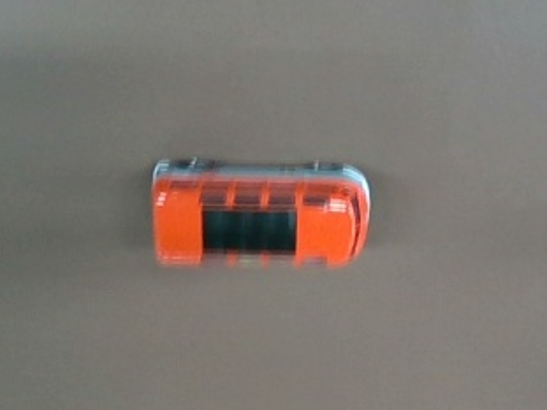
Q: What distance is the surface at [442, 271] from the camera at? Roughly is fine. Answer in a sentence.
A: That's 428 millimetres.
Q: Measure the straight-line distance from the surface at [482, 83] to the surface at [254, 236]. Roughly is fine. Tell me briefly.
A: About 159 millimetres apart.
Q: distance between the surface at [90, 285] and the surface at [442, 271]? Roughly is fine. Answer in a sentence.
A: I'd say 223 millimetres.
Q: Tell me how far it is between the surface at [328, 104] and the surface at [470, 206]. Roughly is fine. Tell me briefly.
A: Estimated: 108 millimetres.
Q: how far away is the surface at [482, 83] from the camera in this shot
Roughly is fine. Tell me briefly.
A: Looks like 390 millimetres.
Q: between the surface at [90, 285] and the surface at [254, 236] which is further from camera
Answer in a sentence.
A: The surface at [90, 285] is the farther one.
Q: Depth estimate for the surface at [328, 104], please. Roughly is fine. Tell me briefly.
A: 397 millimetres, roughly.
